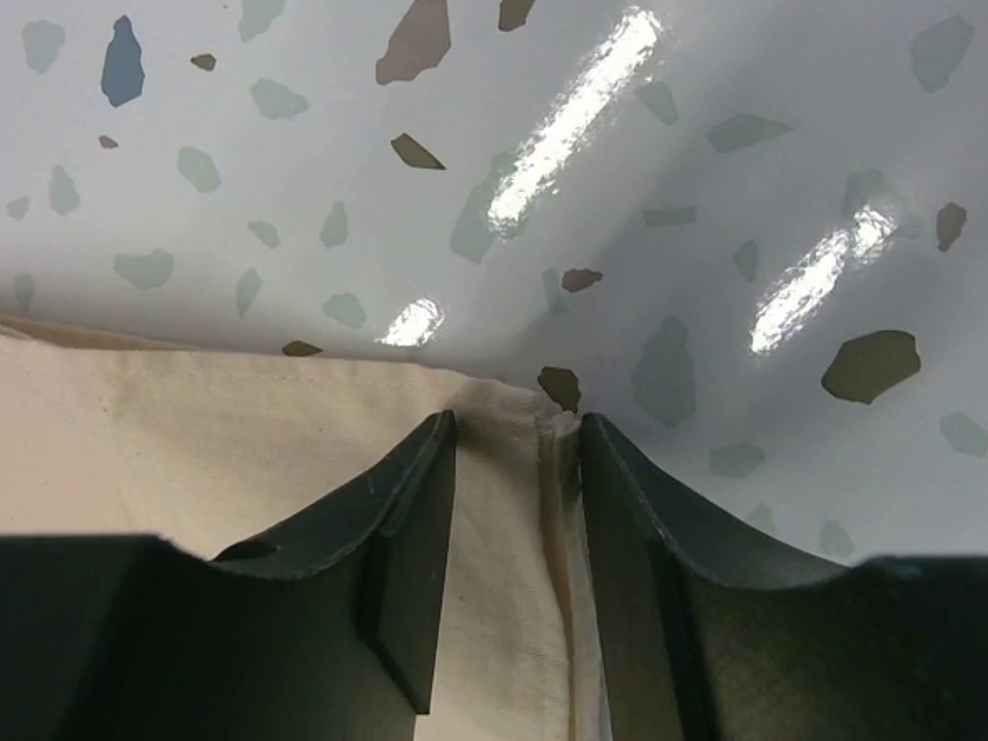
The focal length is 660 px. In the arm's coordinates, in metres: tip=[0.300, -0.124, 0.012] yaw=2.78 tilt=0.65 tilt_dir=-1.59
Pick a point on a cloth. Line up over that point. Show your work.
Cloth: pixel (110, 433)
Going straight down, the gripper lands at: (518, 426)
Gap right in the image ≈ -0.111 m
Gap up in the image ≈ -0.011 m
Image right, in the arm's axes = (cos(yaw), sin(yaw)) = (cos(2.78), sin(2.78)) = (-0.935, 0.354)
Image up, in the arm's axes = (-sin(yaw), cos(yaw)) = (-0.354, -0.935)
Move = gap right · image right + gap up · image up = -0.111 · (-0.935, 0.354) + (-0.011) · (-0.354, -0.935) = (0.108, -0.029) m
Target = tip + move = (0.300, -0.124) + (0.108, -0.029) = (0.408, -0.153) m
Distance to move = √(0.108² + (-0.029)²) = 0.112 m
Already lined up (within 0.02 m)? 0.112 ≥ 0.02, so no
